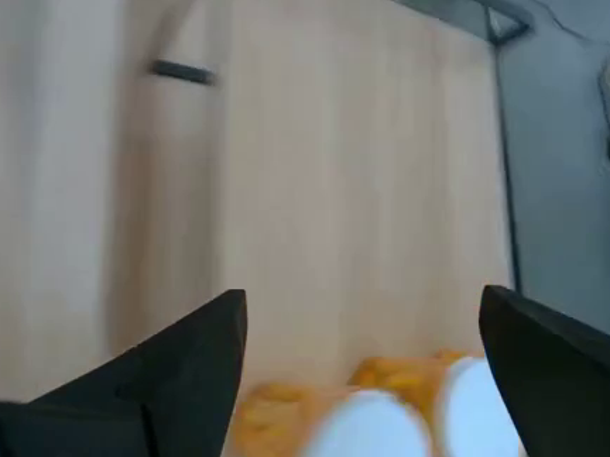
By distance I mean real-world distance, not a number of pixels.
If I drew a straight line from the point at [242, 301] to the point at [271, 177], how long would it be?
4.7 in.
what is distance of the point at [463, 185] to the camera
11.1 in.
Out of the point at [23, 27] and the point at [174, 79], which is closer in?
The point at [23, 27].
